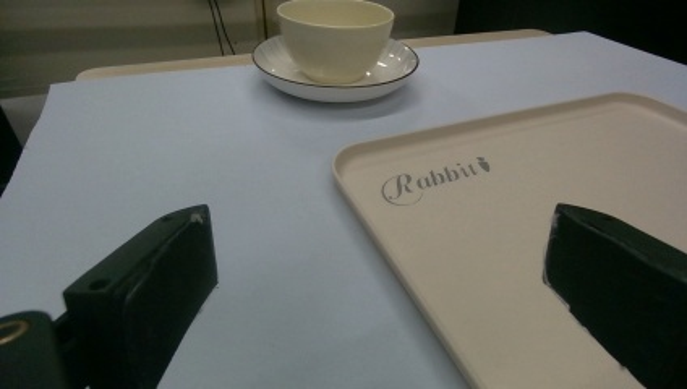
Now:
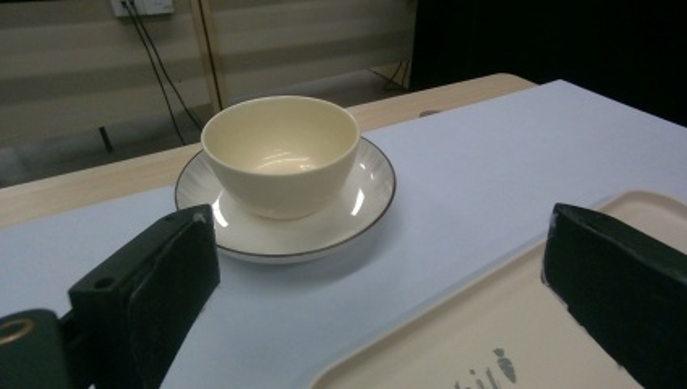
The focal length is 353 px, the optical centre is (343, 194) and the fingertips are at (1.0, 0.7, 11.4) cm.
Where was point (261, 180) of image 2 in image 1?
[317, 32]
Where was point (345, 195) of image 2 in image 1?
[376, 71]
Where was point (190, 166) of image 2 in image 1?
[262, 46]
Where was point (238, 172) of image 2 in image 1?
[302, 25]
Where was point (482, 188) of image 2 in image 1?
[490, 85]
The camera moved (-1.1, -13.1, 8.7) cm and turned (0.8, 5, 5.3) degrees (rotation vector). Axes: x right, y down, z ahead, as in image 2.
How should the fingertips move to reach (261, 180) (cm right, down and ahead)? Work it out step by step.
Match in image 1: (317, 32)
Lens distortion: small
With the camera's turn undone = (317, 32) rotated by (-0.8, -5, -5.3) degrees = (271, 41)
Shift in y = 41 - 180 = -139 px
Pixels from centre = 41 - 194 = -153 px
Depth = (focal length * move down - pixels from centre * move ahead) / shift = (353 * (-13.1) - (-153) * 8.7) / (-139) = (-4624.3 - (-1331.1)) / (-139) = -3293.2 / (-139) = 23.7 cm
Right of the camera = (x - centre x) * depth / focal length = (261 - 343) * 23.7 / 353 = -5.5 cm
Down from the camera = (y - centre y) * depth / focal length = (180 - 194) * 23.7 / 353 = -0.9 cm
Offset = (right, down, depth) - fingertips = (-5.5, -0.9, 23.7) - (1.0, 0.7, 11.4) = (-6.5, -1.6, 12.3) cm
Between the fingers? no
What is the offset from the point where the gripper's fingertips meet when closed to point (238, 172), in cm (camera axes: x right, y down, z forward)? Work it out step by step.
Match in image 1: (302, 25)
Lens distortion: small
With the camera's turn undone = (302, 25) rotated by (-0.8, -5, -5.3) degrees = (255, 34)
Shift in y = 34 - 172 = -138 px
Pixels from centre = 34 - 194 = -160 px
Depth = (focal length * move down - pixels from centre * move ahead) / shift = (353 * (-13.1) - (-160) * 8.7) / (-138) = (-4624.3 - (-1392)) / (-138) = -3232.3 / (-138) = 23.4 cm
Right of the camera = (x - centre x) * depth / focal length = (238 - 343) * 23.4 / 353 = -7.0 cm
Down from the camera = (y - centre y) * depth / focal length = (172 - 194) * 23.4 / 353 = -1.5 cm
Offset = (right, down, depth) - fingertips = (-7.0, -1.5, 23.4) - (1.0, 0.7, 11.4) = (-8.0, -2.2, 12.0) cm
Between the fingers? no
